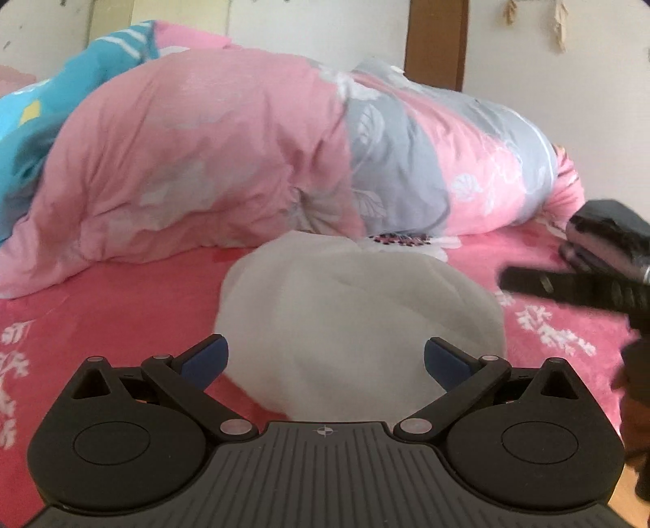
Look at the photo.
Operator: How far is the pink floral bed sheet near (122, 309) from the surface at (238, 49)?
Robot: 14.9 inches
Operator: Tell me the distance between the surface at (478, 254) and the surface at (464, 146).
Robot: 7.3 inches
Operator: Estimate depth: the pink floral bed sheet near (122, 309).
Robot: 11.2 inches
